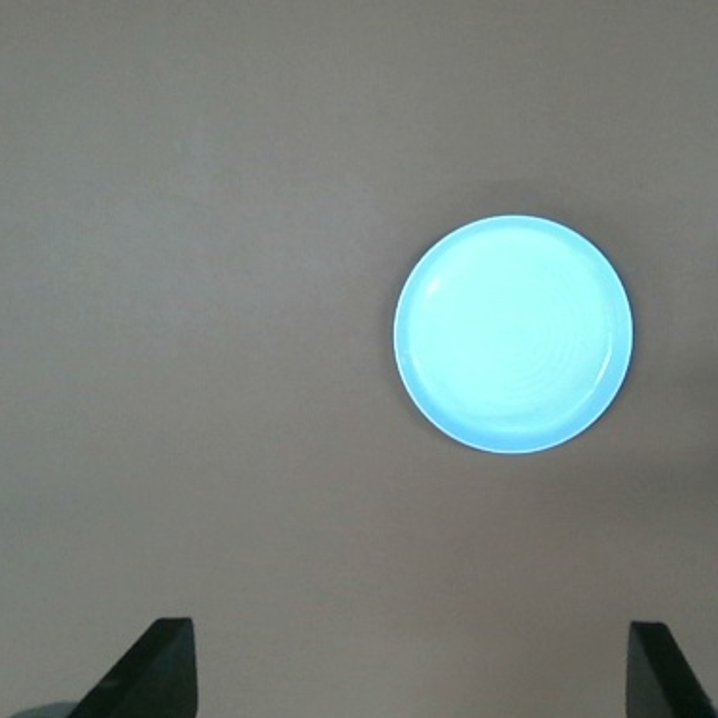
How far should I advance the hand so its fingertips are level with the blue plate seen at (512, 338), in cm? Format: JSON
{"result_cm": 42.7}
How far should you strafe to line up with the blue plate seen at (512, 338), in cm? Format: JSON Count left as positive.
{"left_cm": -5.4}
